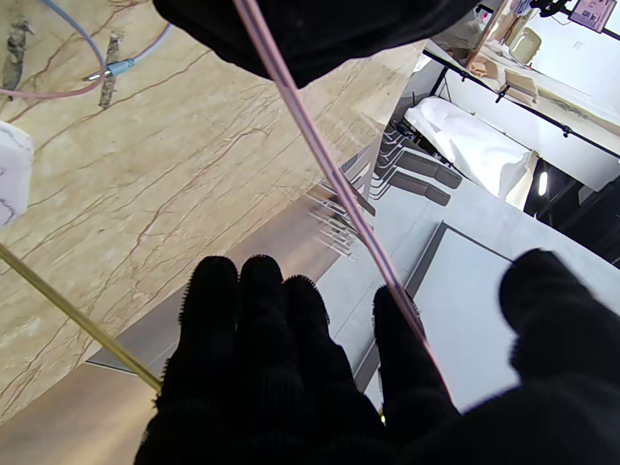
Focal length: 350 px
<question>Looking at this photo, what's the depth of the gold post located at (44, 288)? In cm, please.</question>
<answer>16.8 cm</answer>
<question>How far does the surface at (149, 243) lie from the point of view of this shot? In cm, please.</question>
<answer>38.6 cm</answer>
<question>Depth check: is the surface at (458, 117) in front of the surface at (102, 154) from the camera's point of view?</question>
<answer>No</answer>
